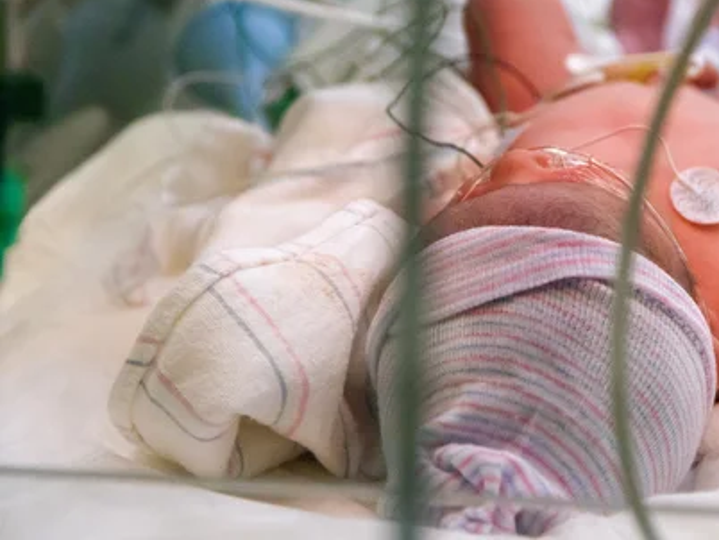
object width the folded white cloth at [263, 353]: 11.2 cm
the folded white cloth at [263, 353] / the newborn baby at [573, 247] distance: 10.8 cm
